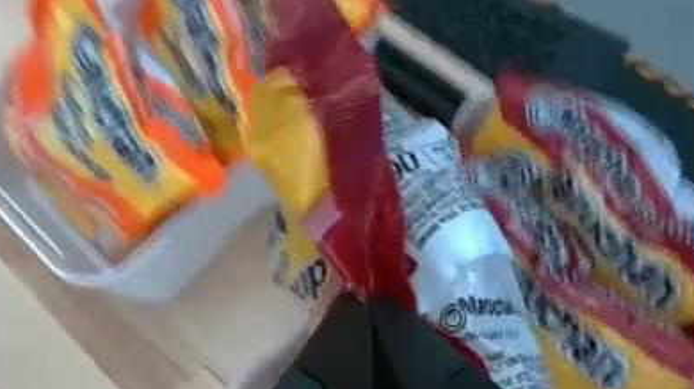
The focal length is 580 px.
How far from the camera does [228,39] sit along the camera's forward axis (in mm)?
253

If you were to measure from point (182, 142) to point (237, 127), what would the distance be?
28 millimetres

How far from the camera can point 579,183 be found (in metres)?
0.221

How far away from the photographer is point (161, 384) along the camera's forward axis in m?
0.282

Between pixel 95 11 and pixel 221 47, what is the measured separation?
0.054m

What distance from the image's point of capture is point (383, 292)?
0.101 metres

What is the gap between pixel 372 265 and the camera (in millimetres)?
103

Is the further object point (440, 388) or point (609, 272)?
point (609, 272)

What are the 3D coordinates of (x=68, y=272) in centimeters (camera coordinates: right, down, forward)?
(-11.8, 3.3, 23.4)

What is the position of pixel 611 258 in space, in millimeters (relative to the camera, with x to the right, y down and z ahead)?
(94, 23, 214)

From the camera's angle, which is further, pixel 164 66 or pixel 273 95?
pixel 164 66

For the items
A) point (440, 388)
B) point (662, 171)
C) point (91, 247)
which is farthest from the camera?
point (91, 247)

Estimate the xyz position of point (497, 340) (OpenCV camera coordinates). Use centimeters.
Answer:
(3.2, 3.2, 12.7)

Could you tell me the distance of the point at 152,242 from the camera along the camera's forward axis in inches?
9.37

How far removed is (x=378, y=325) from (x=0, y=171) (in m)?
0.242

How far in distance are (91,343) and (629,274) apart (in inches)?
9.88

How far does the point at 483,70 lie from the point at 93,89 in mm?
221

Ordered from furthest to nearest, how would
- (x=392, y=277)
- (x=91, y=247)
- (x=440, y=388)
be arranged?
(x=91, y=247) → (x=392, y=277) → (x=440, y=388)

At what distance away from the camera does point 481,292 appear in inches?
5.05

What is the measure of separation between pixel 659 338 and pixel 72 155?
235 mm

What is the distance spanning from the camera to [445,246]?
0.128 m

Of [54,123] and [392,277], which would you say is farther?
[54,123]

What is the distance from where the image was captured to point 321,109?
0.361ft
